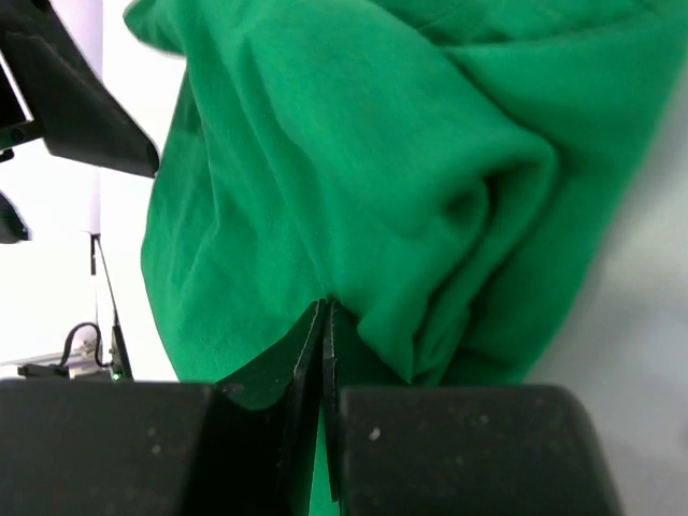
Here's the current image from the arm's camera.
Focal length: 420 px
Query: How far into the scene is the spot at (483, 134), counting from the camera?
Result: 9.8 cm
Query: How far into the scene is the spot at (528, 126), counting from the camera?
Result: 10.0 cm
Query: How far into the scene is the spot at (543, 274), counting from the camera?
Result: 10.2 cm
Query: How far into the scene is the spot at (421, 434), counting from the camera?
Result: 3.2 cm
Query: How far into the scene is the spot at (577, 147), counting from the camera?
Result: 9.5 cm
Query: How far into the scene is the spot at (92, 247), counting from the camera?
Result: 80.7 cm
